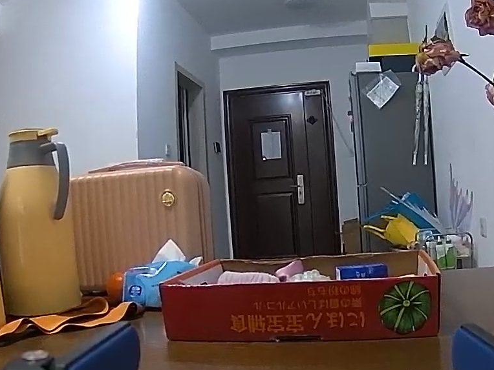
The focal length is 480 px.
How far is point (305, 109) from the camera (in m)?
5.098
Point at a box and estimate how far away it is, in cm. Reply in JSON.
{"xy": [399, 306], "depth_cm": 51.1}
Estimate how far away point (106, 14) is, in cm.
302.3
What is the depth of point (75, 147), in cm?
304.4
